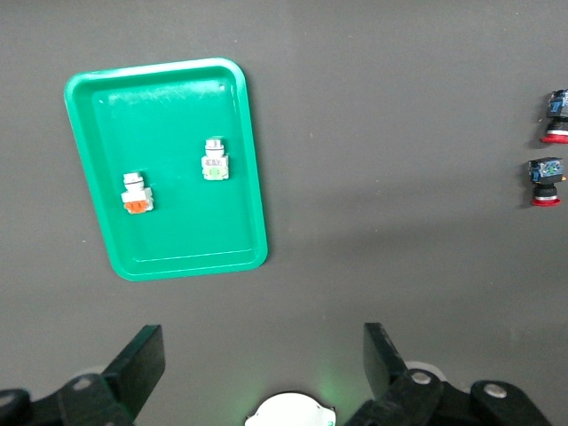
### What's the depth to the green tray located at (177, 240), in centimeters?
approximately 58.8 cm

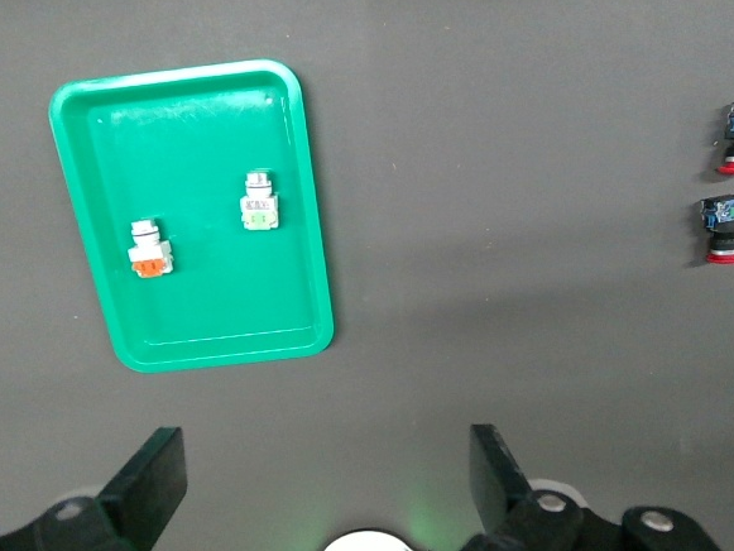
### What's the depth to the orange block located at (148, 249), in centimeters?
approximately 53.9 cm

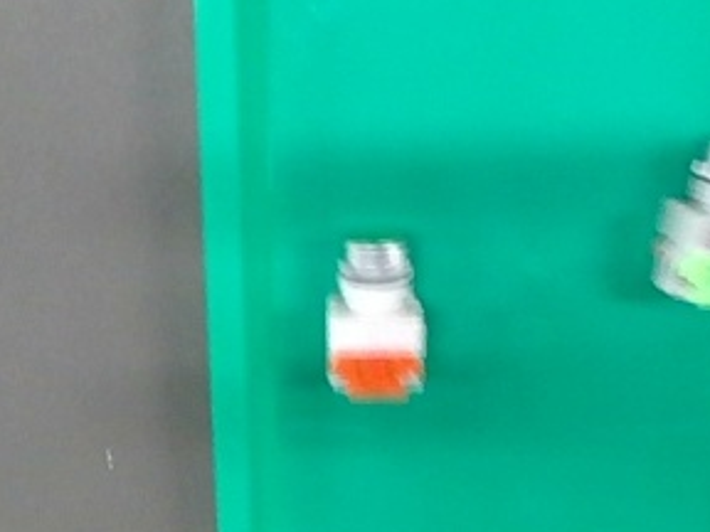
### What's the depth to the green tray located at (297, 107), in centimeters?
approximately 37.4 cm

